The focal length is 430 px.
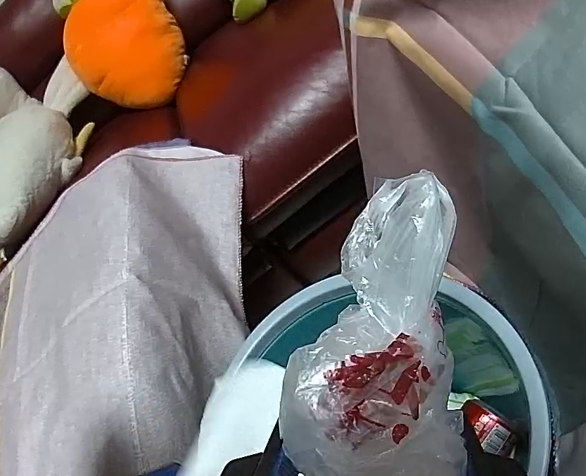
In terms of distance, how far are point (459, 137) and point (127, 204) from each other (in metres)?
0.34

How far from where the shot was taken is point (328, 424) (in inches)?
3.58

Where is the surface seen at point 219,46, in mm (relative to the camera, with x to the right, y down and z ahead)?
(-155, -379, 787)

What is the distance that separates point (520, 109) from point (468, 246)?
0.18 m

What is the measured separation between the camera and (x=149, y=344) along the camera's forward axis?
12.49 inches

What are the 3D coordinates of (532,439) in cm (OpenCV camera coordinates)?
(12.4, 10.4, 18.4)

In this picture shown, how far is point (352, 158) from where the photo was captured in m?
0.57

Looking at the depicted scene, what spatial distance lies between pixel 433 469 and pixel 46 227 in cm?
59.5

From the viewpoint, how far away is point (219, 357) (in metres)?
0.38

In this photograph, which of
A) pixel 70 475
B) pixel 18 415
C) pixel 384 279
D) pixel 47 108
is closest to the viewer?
pixel 384 279

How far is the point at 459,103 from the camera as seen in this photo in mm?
218

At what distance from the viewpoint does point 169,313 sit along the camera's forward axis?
0.36 meters

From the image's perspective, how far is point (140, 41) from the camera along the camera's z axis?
0.77 m

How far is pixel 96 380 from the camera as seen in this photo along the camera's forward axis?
0.30 m

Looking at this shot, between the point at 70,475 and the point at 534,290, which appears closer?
the point at 534,290

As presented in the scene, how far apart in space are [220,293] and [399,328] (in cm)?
34.8

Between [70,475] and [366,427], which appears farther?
[70,475]

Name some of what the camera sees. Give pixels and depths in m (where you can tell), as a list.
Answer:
- crumpled clear plastic bag (379,425)
- bin (534,375): 0.202 m
- dark red sofa (274,100): 0.556 m
- red can (488,425): 0.288 m
